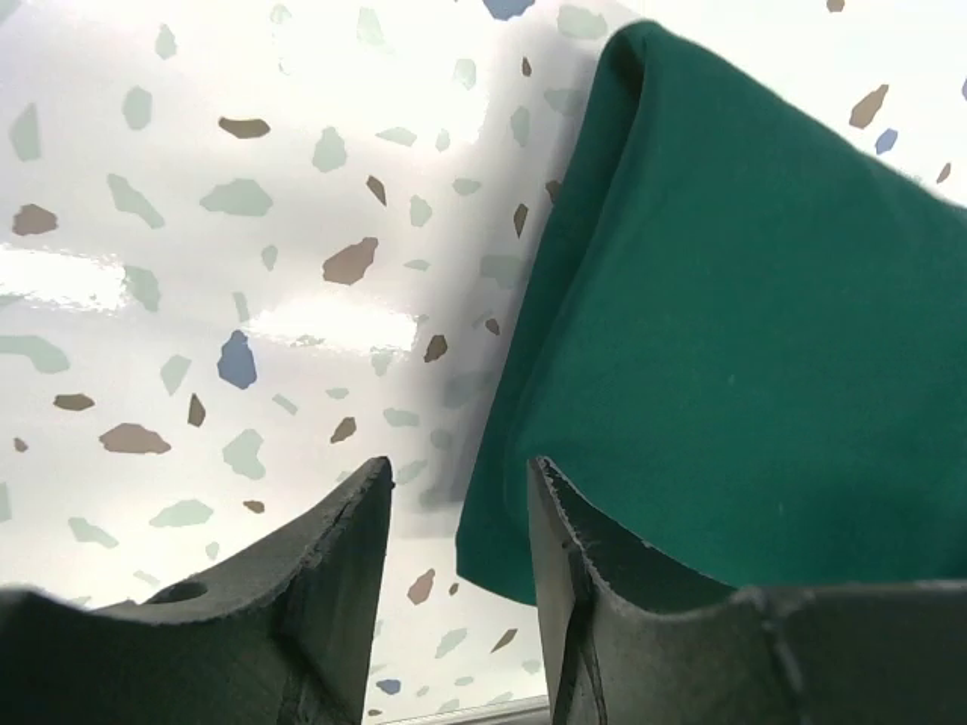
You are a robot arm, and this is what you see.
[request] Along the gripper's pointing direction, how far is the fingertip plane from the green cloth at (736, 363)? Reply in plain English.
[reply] The along-axis distance from the fingertips to the green cloth works out to 7.2 centimeters.
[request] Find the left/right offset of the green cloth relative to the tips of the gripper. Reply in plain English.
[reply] The left-right offset of the green cloth with respect to the end effector is 10.3 centimeters to the right.
